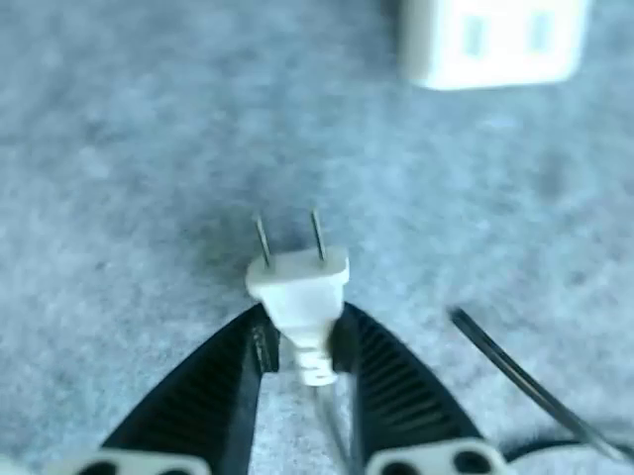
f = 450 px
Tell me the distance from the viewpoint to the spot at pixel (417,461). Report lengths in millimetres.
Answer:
74 mm
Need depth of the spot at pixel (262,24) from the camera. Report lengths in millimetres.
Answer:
93 mm
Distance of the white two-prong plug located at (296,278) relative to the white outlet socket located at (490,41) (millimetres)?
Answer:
62 mm
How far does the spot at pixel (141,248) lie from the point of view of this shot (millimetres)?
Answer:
112 mm
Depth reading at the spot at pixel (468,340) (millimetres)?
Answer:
130 mm
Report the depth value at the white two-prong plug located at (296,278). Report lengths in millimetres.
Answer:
101 mm
